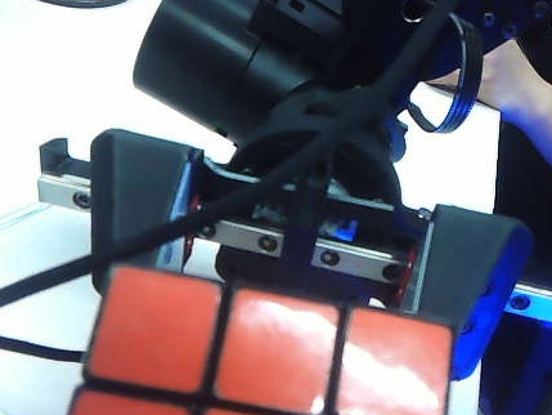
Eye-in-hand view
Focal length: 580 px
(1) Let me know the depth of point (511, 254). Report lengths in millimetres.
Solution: 159 millimetres
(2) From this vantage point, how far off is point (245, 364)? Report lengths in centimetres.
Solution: 9.0 centimetres
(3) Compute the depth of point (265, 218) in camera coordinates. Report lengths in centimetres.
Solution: 18.5 centimetres
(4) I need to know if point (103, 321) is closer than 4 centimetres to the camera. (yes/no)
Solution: no
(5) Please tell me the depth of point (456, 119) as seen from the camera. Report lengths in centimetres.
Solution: 20.3 centimetres
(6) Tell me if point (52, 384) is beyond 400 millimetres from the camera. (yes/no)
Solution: no
